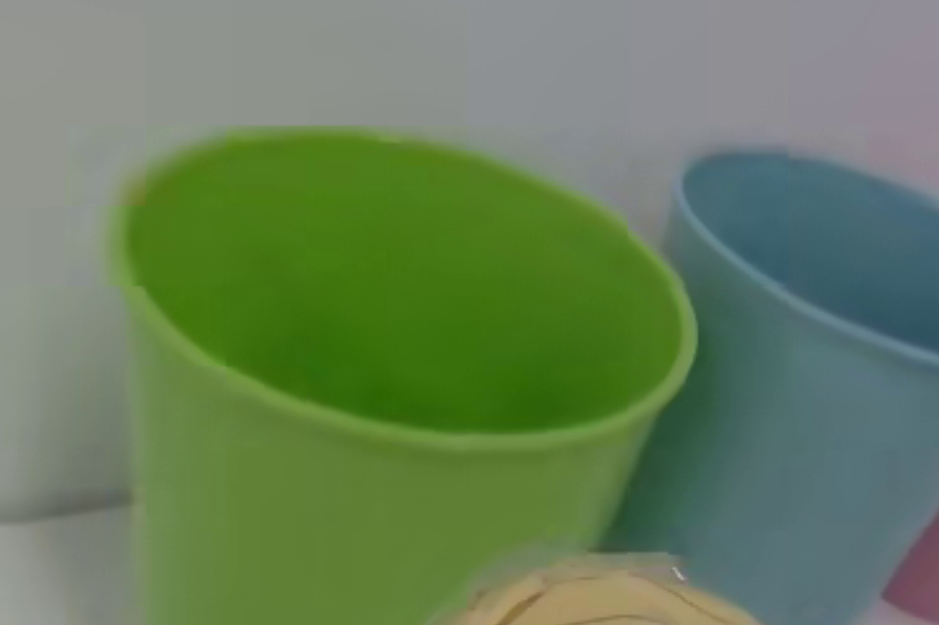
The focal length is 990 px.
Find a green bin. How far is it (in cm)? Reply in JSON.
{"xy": [292, 438], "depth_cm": 22.8}
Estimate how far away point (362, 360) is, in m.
0.391
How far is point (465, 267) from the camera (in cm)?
37.0
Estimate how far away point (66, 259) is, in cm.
39.5
